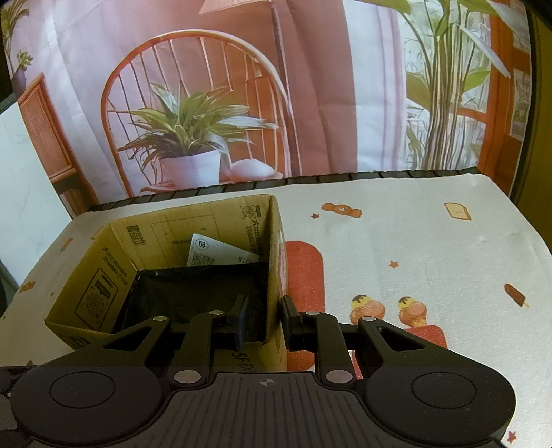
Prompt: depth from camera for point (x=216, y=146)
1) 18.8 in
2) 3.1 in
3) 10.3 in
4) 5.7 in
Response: 1) 18.8 in

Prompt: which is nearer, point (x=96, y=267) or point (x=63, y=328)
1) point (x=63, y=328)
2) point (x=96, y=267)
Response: 1) point (x=63, y=328)

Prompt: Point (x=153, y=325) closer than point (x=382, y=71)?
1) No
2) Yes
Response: 2) Yes

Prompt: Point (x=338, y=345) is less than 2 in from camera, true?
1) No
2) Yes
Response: 1) No

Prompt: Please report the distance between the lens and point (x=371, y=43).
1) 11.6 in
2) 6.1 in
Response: 1) 11.6 in

